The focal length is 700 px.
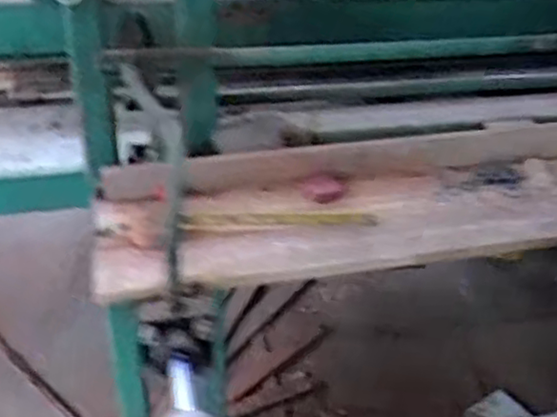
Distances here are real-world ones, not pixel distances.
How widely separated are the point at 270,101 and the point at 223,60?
0.604ft

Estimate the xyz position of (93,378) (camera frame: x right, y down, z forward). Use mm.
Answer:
(-534, 493, 2060)

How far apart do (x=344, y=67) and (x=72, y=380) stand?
53.92 inches

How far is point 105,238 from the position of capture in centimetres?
92.9

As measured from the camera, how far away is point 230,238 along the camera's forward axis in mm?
938

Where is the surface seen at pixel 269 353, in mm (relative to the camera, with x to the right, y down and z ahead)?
(-27, 444, 2152)

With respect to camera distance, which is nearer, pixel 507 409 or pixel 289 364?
pixel 507 409

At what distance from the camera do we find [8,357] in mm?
2190

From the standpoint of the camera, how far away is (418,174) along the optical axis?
1.10m

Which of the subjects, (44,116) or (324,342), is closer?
(44,116)

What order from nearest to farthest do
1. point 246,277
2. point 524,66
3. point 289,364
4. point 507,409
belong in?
1. point 246,277
2. point 524,66
3. point 507,409
4. point 289,364

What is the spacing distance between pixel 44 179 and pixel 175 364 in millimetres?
606

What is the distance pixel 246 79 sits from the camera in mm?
1148

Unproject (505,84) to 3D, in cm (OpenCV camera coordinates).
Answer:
(42.3, -23.3, 130.1)

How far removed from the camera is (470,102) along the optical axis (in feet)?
4.15

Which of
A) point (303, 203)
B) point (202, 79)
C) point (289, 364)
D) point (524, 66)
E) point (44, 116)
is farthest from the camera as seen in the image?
point (289, 364)

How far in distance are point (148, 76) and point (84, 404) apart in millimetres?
1216

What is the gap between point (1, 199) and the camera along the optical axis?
143.4 centimetres

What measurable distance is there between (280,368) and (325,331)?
21.4 centimetres

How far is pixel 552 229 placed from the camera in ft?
3.26

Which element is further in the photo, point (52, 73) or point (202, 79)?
point (52, 73)

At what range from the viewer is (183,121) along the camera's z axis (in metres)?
1.23

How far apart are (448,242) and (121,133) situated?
0.63 metres
